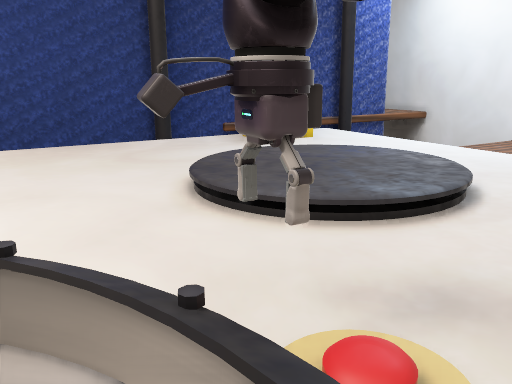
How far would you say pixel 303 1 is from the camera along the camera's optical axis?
0.339 meters

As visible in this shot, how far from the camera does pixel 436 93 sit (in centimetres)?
263.7

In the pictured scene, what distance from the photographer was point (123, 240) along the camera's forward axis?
62.1cm

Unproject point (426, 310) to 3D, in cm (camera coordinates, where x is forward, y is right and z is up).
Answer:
(42.7, 16.3, -11.3)

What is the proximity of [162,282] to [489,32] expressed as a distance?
95.31 inches

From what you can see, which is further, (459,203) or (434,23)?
(434,23)

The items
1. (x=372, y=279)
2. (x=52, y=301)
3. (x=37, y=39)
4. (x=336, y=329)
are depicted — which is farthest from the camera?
(x=37, y=39)

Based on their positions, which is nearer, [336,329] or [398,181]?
[336,329]

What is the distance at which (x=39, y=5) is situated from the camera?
64.81 inches

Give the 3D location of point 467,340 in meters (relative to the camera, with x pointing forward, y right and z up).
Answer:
(0.378, 0.178, -0.125)

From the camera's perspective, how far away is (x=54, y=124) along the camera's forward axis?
5.754 feet

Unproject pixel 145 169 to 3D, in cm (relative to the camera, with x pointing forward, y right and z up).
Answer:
(111.5, -27.5, 5.6)

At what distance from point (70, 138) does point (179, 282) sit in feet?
4.896

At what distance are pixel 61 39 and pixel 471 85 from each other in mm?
2046

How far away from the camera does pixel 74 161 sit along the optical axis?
1.234 meters

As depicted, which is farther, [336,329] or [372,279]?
[372,279]

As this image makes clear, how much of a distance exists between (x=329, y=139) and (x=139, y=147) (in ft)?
2.218

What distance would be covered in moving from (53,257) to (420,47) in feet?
8.684

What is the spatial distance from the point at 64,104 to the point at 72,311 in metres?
1.639

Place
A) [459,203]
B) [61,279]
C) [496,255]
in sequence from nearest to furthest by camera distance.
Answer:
[61,279] → [496,255] → [459,203]

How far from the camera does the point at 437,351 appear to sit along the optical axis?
36.3 centimetres

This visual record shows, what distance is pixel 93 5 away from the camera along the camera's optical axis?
1.732 meters

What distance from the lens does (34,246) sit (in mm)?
601
